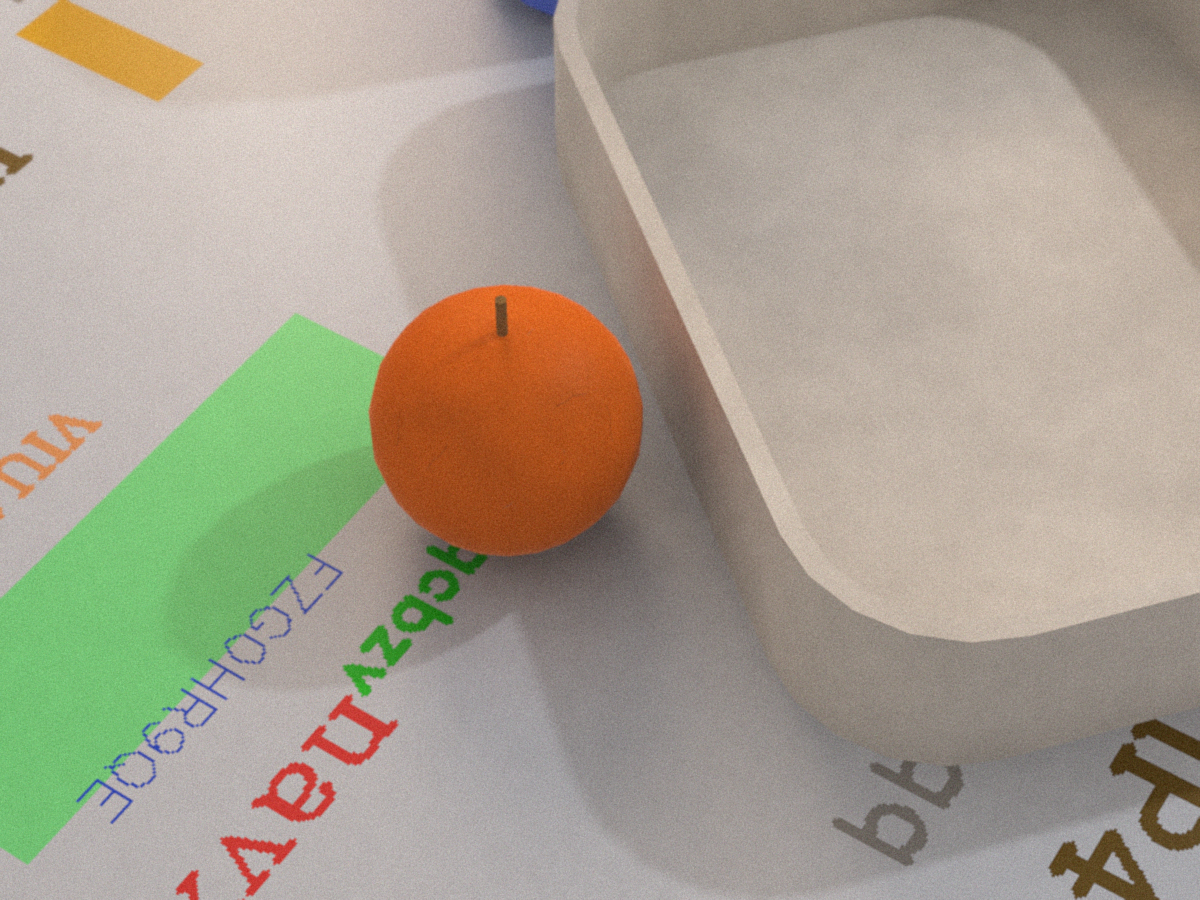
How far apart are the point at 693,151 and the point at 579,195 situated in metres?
0.039

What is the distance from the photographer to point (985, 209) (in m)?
0.597

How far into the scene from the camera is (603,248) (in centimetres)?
57.7

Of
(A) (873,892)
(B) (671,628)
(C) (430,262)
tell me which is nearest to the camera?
(A) (873,892)

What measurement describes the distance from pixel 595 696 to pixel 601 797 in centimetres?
2.6

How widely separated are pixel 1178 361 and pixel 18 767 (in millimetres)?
290

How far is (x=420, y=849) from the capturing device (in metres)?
0.475

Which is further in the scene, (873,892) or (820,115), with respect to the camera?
(820,115)

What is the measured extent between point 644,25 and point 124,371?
6.70 inches

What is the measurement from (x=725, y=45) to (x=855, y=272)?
9.1 cm

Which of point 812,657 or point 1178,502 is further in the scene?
point 1178,502

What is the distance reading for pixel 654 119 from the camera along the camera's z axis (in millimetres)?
620

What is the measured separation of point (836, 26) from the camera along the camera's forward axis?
64.3cm

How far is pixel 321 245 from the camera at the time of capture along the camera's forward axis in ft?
1.944

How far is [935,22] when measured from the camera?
64.7 cm

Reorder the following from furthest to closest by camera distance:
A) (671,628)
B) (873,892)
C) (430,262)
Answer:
(430,262)
(671,628)
(873,892)

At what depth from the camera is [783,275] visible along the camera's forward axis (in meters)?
0.581

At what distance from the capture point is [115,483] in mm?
540

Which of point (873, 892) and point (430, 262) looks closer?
point (873, 892)

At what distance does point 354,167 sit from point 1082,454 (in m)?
0.207

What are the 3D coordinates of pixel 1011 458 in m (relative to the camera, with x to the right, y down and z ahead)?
(0.097, 0.002, 0.541)

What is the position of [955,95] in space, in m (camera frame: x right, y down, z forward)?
(0.097, -0.097, 0.626)

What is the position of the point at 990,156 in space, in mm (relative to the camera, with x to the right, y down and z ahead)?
(104, -78, 610)
